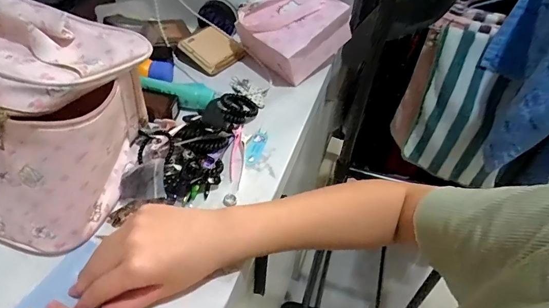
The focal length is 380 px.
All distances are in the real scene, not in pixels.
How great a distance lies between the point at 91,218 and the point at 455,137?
0.84 meters

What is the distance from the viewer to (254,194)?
1.383 ft

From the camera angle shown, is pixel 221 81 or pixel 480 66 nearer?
pixel 221 81

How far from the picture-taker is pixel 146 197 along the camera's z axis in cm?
37.5

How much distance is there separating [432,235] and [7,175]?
36.5 centimetres

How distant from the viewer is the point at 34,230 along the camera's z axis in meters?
0.33

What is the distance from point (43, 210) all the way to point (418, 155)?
87.0 cm

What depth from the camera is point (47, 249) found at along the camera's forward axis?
1.112ft

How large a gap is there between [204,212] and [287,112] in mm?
250

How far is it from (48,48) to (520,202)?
382 millimetres

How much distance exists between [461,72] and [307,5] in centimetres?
44.7

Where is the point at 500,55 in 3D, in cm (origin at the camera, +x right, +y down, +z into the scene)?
(44.9, -19.7, 77.9)

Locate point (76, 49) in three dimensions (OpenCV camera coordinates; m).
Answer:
(-0.175, -0.093, 0.326)

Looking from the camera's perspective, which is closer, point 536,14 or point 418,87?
point 536,14

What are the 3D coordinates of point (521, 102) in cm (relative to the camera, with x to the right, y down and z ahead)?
(38.4, -8.1, 61.2)

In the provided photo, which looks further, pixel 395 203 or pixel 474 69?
pixel 474 69

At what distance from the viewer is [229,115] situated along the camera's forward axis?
1.527 feet

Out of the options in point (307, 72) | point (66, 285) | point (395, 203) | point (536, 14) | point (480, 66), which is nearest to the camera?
point (66, 285)

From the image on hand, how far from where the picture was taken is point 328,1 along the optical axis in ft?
1.75

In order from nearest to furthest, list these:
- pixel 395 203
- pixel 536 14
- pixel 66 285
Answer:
1. pixel 66 285
2. pixel 395 203
3. pixel 536 14

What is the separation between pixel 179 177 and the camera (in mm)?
387

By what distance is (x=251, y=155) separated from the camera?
454mm

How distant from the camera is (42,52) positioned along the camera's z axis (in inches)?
12.04
